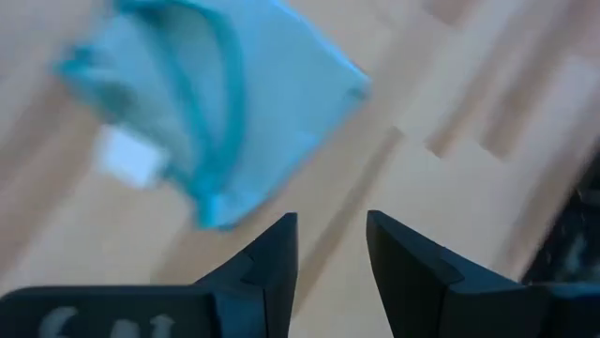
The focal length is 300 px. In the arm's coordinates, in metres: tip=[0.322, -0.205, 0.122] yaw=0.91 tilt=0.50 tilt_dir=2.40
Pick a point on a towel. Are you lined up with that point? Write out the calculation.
Towel: pixel (216, 103)
Where the gripper would land: (309, 221)
Gap right in the image ≈ -0.076 m
Gap up in the image ≈ 0.095 m
Image right, in the arm's axes = (cos(yaw), sin(yaw)) = (cos(0.91), sin(0.91)) = (0.614, 0.790)
Image up, in the arm's axes = (-sin(yaw), cos(yaw)) = (-0.790, 0.614)
Move = gap right × image right + gap up × image up = -0.076 × (0.614, 0.790) + 0.095 × (-0.790, 0.614) = (-0.122, -0.002) m
Target = tip + move = (0.322, -0.205) + (-0.122, -0.002) = (0.200, -0.207) m
Length of the move = √((-0.122)² + (-0.002)²) = 0.122 m
Lined up (within 0.02 m)? 0.122 ≥ 0.02, so no
